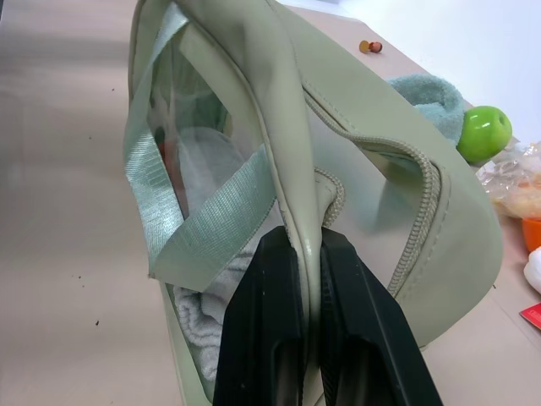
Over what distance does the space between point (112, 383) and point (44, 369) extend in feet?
0.113

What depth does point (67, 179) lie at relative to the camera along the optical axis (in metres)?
0.255

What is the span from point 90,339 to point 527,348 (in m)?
0.321

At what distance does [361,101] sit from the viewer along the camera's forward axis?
110 mm

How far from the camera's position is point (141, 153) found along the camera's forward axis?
0.602ft

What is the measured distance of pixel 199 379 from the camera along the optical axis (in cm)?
18.4

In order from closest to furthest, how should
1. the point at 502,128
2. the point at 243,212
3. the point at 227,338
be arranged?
the point at 227,338 < the point at 243,212 < the point at 502,128

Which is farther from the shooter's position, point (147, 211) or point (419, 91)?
point (419, 91)

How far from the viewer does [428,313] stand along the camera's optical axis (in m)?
0.093

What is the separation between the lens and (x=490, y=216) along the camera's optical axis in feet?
0.309

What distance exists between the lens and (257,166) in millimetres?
97

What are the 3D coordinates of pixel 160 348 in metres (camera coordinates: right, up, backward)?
(-0.061, -0.083, -0.189)

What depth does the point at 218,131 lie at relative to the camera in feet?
0.671

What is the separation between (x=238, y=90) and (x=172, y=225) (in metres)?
0.085

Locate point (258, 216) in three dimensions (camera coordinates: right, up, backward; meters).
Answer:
(-0.003, -0.004, -0.101)

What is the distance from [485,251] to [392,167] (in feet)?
0.115

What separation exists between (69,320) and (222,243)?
131mm

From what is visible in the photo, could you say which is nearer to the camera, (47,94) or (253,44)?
(253,44)

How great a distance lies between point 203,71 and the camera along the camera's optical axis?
0.451ft

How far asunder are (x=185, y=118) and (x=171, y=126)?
1.1 centimetres

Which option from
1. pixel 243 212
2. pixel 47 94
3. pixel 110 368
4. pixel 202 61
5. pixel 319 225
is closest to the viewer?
pixel 319 225

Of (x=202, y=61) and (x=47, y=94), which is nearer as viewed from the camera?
(x=202, y=61)

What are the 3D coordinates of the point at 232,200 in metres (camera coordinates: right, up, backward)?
(-0.011, 0.001, -0.105)
